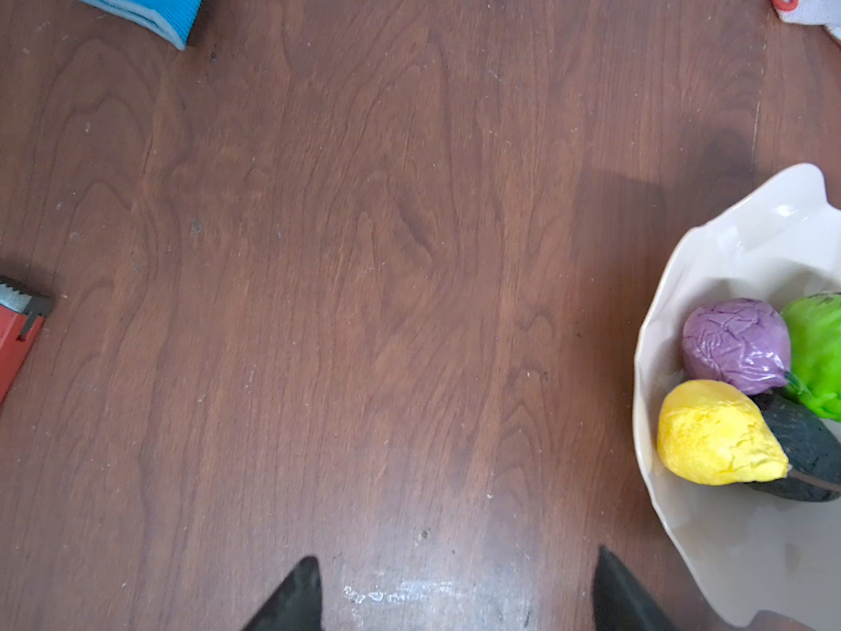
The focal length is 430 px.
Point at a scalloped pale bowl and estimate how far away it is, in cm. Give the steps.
Location: (801, 560)
Endpoints: (787, 615), (835, 209)
Apparent size = √((835 - 787)² + (615 - 209)²) = 409 px
Actual size ≈ 23.5 cm
Distance = focal length × actual size / apparent size = 430 × 23.5 / 409 = 24.7 cm
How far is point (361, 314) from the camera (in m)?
0.26
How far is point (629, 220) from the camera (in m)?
0.30
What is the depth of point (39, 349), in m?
0.22
